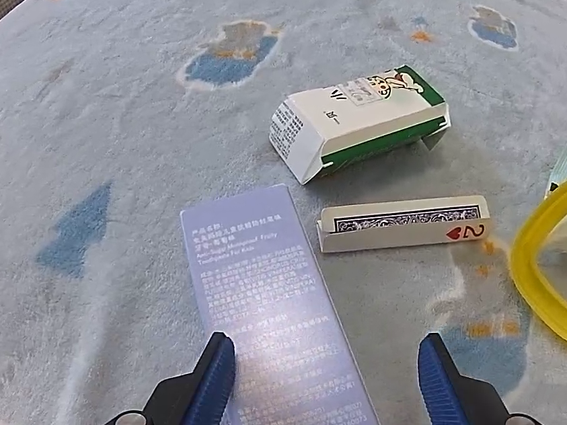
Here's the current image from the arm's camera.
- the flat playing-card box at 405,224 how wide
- My estimate is 21 mm.
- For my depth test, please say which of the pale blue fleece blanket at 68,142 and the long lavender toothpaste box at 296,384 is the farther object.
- The pale blue fleece blanket, I'd say.
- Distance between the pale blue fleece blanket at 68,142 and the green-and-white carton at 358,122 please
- About 161 mm.
